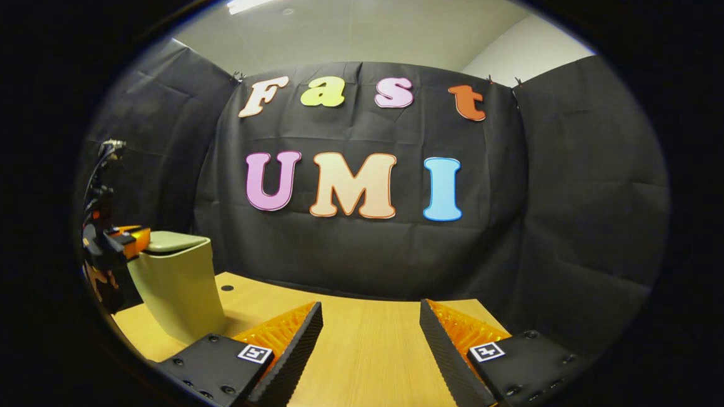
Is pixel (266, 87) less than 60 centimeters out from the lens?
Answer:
no
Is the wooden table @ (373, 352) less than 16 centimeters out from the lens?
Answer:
no
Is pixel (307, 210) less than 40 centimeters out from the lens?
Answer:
no
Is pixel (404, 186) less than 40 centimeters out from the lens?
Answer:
no
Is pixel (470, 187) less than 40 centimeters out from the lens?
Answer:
no
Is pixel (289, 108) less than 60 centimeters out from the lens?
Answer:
no
